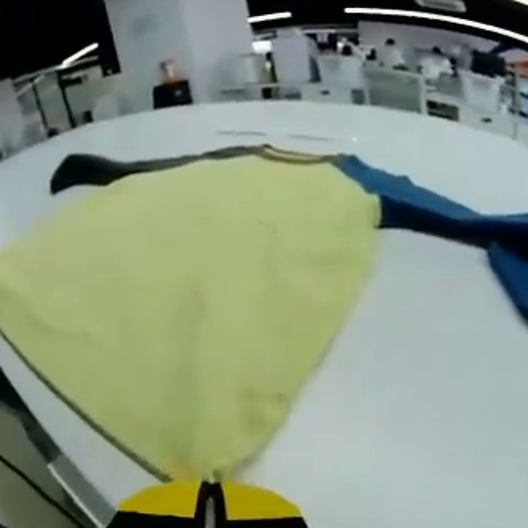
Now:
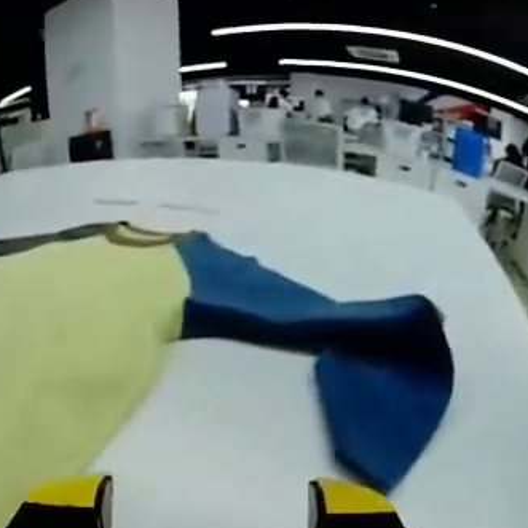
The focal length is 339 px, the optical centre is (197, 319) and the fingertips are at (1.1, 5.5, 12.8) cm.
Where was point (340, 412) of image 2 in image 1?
[516, 284]
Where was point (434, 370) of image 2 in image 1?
out of view
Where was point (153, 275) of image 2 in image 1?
[331, 182]
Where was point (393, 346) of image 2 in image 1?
out of view
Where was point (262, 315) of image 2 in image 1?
[447, 215]
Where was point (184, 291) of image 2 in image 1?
[367, 194]
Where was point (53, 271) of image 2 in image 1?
[221, 181]
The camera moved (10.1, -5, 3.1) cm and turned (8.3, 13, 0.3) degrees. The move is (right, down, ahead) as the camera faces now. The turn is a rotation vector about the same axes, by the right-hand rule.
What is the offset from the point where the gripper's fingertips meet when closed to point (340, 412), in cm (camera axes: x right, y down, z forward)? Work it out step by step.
Match in image 1: (516, 284)
Lens distortion: too large to triangulate
Estimated depth ≈ 17.1 cm
Right of the camera ≈ 7.9 cm
Down from the camera ≈ 5.1 cm
From the fingertips = (right, down, depth) − fingertips = (7.9, 5.1, 17.1) − (1.1, 5.5, 12.8) = (6.8, -0.4, 4.3) cm
Is that point where the fingertips would close? no
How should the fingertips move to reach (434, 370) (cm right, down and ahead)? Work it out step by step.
Match in image 1: out of view, so can't triangulate
Estimated depth ≈ 17.8 cm
Right of the camera ≈ 15.3 cm
Down from the camera ≈ 3.3 cm
From the fingertips = (right, down, depth) − fingertips = (15.3, 3.3, 17.8) − (1.1, 5.5, 12.8) = (14.2, -2.2, 5.0) cm
Is that point where the fingertips would close? no
